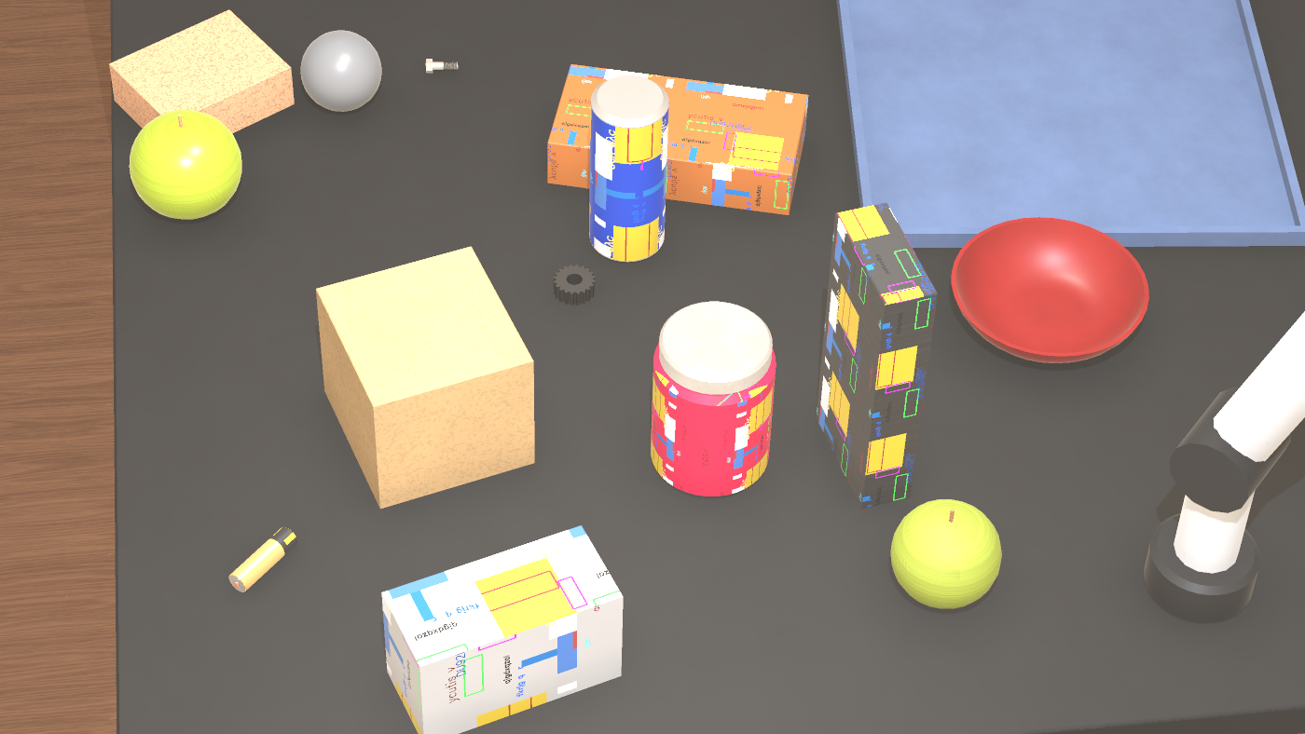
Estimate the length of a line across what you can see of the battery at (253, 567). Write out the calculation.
Physical span ≈ 5.2 cm
Edge pixels: (233, 586), (292, 533)
Apparent span = √((292 − 233)² + (586 − 533)²) = 79 px
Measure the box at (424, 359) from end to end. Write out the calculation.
Physical span ≈ 14.7 cm
Edge pixels: (396, 266), (461, 483)
Apparent span = √((461 − 396)² + (483 − 266)²) = 227 px
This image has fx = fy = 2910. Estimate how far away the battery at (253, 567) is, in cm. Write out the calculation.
Distance = focal length × physical span ÷ apparent span = 2910 × 5.2 ÷ 79 = 191.5 cm
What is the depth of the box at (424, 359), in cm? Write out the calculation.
Distance = focal length × physical span ÷ apparent span = 2910 × 14.7 ÷ 227 = 188.4 cm
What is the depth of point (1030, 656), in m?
1.817
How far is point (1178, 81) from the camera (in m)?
2.195
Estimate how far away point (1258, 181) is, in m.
2.120
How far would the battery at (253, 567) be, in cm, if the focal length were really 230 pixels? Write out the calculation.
Distance = focal length × physical span ÷ apparent span = 230 × 5.2 ÷ 79 = 15.1 cm
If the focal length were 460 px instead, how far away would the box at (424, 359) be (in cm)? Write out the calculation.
Distance = focal length × physical span ÷ apparent span = 460 × 14.7 ÷ 227 = 29.8 cm
